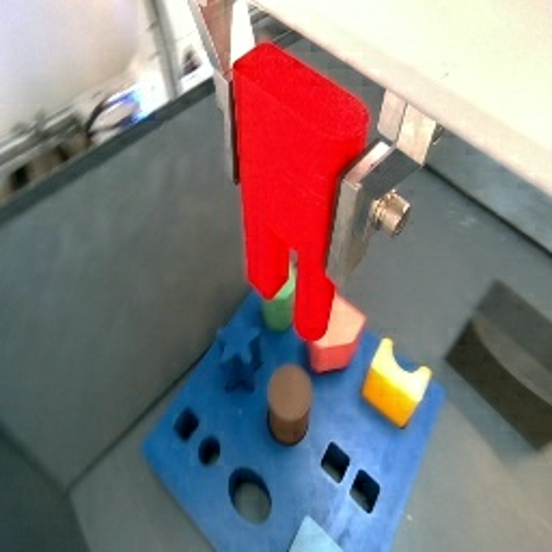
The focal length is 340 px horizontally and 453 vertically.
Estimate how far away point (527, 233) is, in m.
0.506
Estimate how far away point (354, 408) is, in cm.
35.1
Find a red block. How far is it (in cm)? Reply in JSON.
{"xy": [300, 130], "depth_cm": 11.3}
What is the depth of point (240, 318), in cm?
40.5
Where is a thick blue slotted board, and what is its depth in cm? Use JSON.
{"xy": [298, 486], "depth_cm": 31.7}
